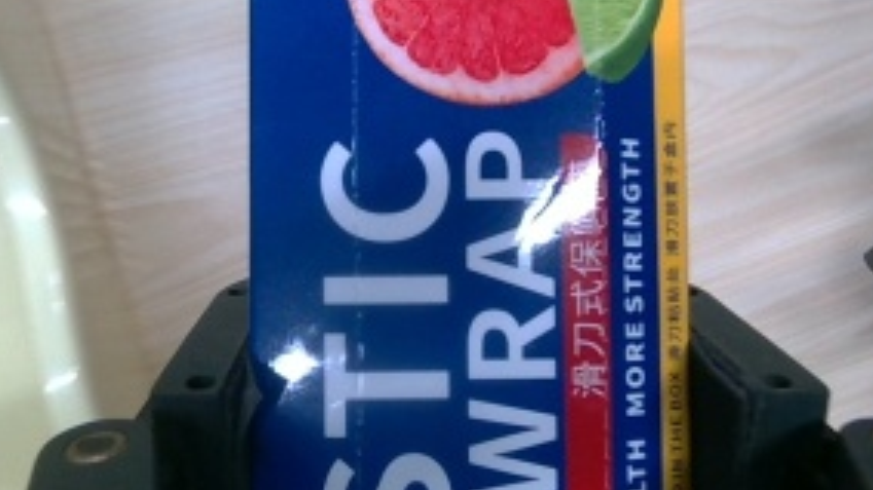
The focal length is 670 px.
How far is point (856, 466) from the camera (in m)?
0.062
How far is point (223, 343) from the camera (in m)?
0.082
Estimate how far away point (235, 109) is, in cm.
30.1
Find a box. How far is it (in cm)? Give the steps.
Pixel: (461, 312)
Edge pixels: (251, 280), (686, 280)
Apparent size = 686 − 251 = 435 px
Real size ≈ 5.3 cm
Depth = focal length × real size ÷ apparent size = 670 × 5.3 ÷ 435 = 8.2 cm
